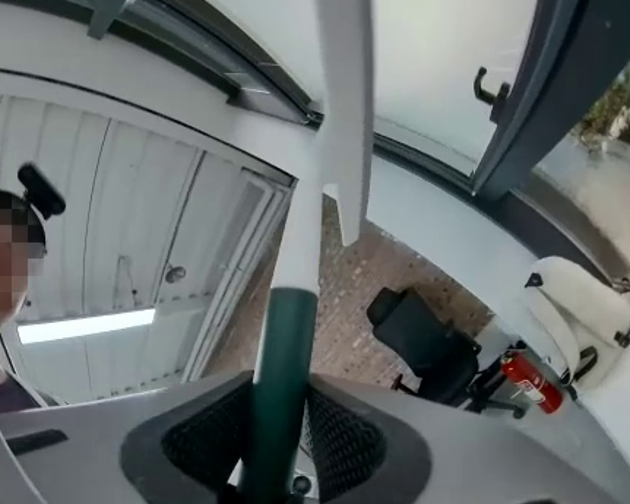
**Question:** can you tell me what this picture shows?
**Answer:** a tilted wide-angle view of a room where a gripper holds a white and green pole-like object, with a black office chair, a fire extinguisher, a brick-patterned surface and a person at the left edge.

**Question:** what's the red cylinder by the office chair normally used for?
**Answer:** it's a fire extinguisher, used for putting out small fires.

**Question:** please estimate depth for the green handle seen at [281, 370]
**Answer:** 0.09 metres

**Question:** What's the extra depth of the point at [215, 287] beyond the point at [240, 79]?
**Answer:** 1.65 metres

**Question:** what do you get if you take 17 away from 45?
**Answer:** 45 minus 17 is 28.

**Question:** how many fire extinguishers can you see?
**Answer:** just one

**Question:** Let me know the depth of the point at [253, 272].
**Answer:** 2.57 metres

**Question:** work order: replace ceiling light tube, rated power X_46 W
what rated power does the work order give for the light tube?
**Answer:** the work order gives a rated power of X_46 W.

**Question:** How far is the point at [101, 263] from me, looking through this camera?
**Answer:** 1.34 metres

